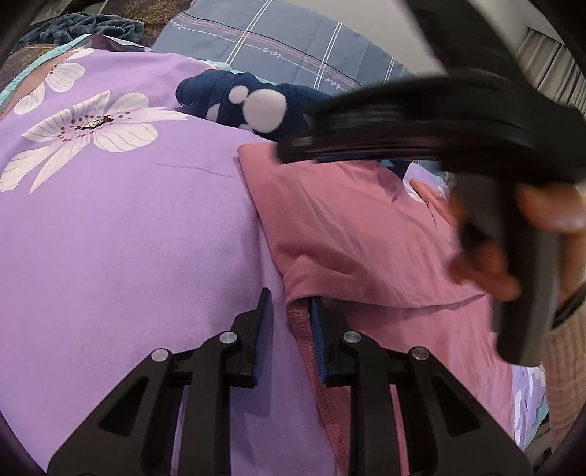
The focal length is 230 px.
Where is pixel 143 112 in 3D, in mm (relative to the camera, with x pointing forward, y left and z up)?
(206, 184, 156)

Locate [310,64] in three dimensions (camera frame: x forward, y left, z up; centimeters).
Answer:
(64.2, -7.2, 62.4)

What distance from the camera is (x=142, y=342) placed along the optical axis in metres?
0.076

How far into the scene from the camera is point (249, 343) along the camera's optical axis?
7.4 centimetres

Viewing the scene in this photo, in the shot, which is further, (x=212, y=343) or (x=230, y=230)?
(x=230, y=230)

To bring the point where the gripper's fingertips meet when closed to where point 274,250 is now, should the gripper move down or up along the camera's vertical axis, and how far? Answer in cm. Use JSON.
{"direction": "up", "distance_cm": 2.7}

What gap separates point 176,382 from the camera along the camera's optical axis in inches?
2.23

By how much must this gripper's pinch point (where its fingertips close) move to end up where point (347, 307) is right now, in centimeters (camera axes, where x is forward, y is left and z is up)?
(0.3, -3.6, -0.9)

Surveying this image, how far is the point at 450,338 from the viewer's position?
17.3cm

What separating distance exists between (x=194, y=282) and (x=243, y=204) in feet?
0.236

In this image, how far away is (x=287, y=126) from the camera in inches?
10.65

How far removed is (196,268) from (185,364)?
0.060 m

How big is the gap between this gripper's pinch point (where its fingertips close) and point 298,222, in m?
0.046

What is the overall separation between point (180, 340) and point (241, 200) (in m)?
0.107

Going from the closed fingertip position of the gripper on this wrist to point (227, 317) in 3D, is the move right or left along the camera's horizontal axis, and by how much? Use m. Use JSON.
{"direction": "left", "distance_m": 0.031}

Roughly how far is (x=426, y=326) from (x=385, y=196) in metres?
0.164

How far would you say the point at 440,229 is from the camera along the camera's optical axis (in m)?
0.307

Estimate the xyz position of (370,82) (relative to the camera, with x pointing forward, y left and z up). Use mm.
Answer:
(753, -339, 658)

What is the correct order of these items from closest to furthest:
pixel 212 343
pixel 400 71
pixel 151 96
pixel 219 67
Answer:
1. pixel 212 343
2. pixel 151 96
3. pixel 219 67
4. pixel 400 71

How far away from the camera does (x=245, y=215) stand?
154 millimetres

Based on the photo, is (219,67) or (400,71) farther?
(400,71)

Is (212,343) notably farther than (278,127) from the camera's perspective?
No

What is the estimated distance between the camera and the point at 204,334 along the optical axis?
93 mm

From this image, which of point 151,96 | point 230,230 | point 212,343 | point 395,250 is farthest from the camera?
point 151,96

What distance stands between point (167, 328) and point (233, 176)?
0.128 m

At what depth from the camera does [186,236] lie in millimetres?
122

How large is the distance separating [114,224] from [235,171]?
108 mm
